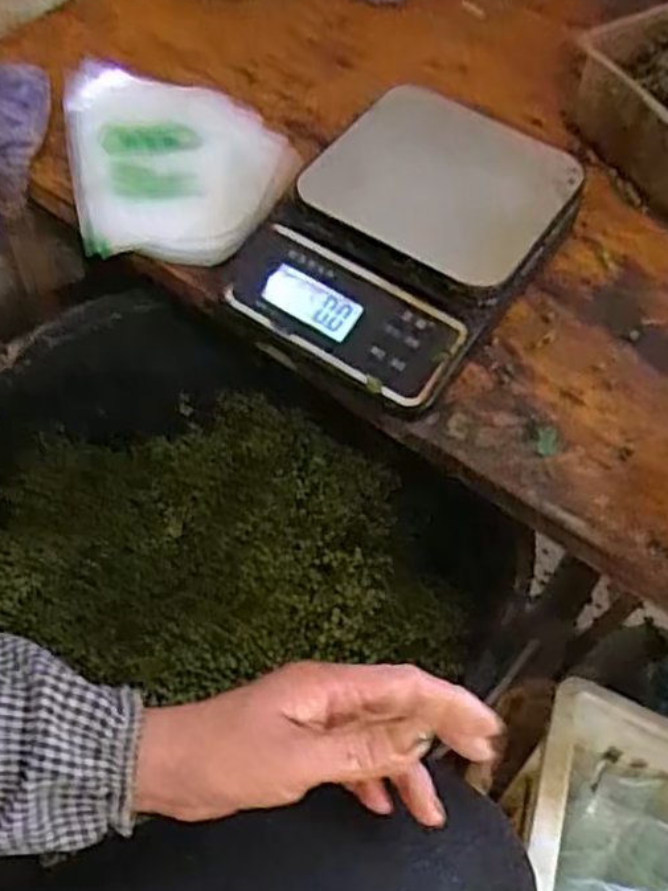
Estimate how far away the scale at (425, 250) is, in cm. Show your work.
Opposite edges: (498, 121), (312, 360)
Actual size ~ 18.6 cm
Size in the image = sqrt((498 - 312)**2 + (360 - 121)**2) = 303 px
Focal length ~ 850 px
Distance from the camera = focal length * actual size / size in the image = 850 * 18.6 / 303 = 52.2 cm
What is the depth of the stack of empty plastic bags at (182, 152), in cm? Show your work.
Opposite edges: (68, 163), (299, 163)
Actual size ~ 15.0 cm
Size in the image = 299 - 68 = 231 px
Distance from the camera = focal length * actual size / size in the image = 850 * 15.0 / 231 = 55.2 cm
